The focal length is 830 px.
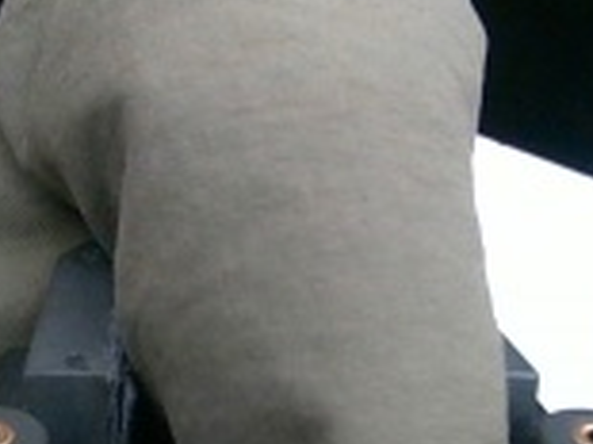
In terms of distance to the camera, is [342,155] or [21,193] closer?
[342,155]

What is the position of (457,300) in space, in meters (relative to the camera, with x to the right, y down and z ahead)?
(0.014, 0.007, 0.075)

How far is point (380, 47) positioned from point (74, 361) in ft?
0.139

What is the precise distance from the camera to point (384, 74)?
81 mm

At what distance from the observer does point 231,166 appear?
0.074 meters

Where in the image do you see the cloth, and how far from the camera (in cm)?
[258,177], 7.3 cm

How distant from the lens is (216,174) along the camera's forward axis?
0.242 ft

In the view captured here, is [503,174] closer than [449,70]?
No

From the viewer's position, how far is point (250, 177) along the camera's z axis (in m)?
0.073

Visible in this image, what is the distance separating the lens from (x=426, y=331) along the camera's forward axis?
0.072 metres

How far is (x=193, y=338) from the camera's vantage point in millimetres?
72

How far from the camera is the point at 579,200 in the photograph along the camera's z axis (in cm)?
52.0

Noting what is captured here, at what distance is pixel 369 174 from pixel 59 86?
0.124 ft

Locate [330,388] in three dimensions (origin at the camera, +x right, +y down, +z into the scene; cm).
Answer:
(0.3, 1.3, 6.7)

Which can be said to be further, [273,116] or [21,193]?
[21,193]

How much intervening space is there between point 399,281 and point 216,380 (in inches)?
0.70

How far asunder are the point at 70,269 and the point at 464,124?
0.159ft

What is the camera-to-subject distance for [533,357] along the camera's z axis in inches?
16.00
